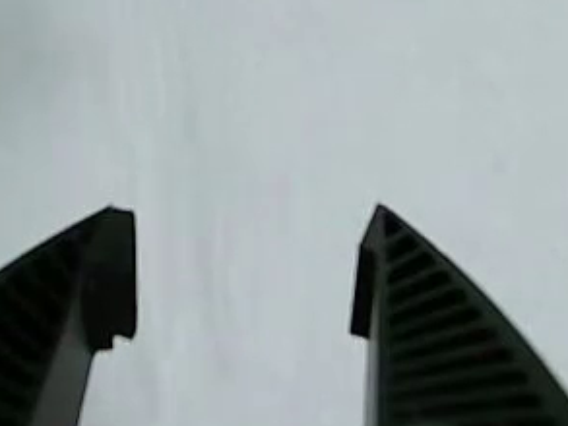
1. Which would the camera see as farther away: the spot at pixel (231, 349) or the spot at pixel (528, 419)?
the spot at pixel (231, 349)
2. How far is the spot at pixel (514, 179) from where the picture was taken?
8.3 inches
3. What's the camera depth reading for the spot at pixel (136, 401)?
8.8 inches
